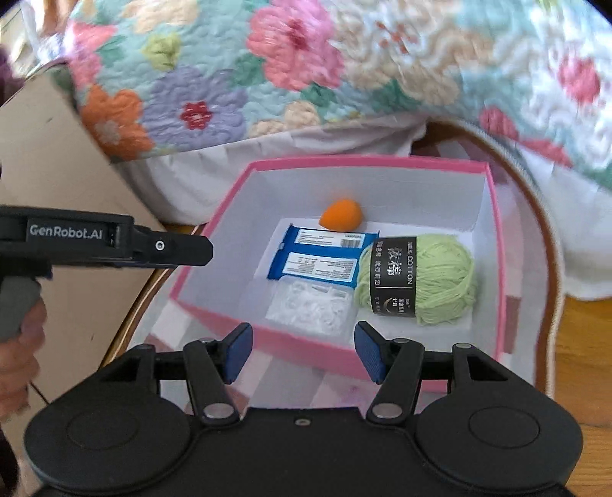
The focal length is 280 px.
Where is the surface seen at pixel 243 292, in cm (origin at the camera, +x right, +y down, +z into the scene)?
(-7.5, 3.6, 35.2)

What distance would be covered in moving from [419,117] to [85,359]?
0.57m

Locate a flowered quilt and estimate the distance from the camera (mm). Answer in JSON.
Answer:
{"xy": [306, 77], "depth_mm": 295}

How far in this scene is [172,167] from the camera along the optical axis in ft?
1.32

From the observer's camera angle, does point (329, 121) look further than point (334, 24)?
Yes

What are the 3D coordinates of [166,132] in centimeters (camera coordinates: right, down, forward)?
(-20.1, -19.4, 35.6)

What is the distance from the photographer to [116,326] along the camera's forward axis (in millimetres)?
384

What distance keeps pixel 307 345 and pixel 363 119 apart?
0.27 meters

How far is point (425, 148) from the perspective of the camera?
0.33 m

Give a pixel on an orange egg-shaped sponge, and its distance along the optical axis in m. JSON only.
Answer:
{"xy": [341, 220], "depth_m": 0.330}

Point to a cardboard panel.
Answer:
(49, 164)

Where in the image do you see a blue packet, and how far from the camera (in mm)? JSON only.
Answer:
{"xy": [319, 257], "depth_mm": 337}

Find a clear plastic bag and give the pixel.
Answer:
(310, 305)

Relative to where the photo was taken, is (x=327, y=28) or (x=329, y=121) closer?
(x=327, y=28)

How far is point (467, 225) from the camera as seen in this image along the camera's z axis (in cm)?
29.6

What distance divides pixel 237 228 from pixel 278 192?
79 millimetres

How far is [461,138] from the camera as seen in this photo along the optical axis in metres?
0.26

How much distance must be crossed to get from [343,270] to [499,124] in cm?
22.7

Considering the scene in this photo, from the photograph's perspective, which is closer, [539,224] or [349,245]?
[539,224]

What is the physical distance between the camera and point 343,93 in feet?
0.93

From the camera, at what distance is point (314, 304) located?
29.9 centimetres

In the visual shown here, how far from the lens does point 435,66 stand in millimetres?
181

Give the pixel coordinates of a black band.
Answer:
(394,277)
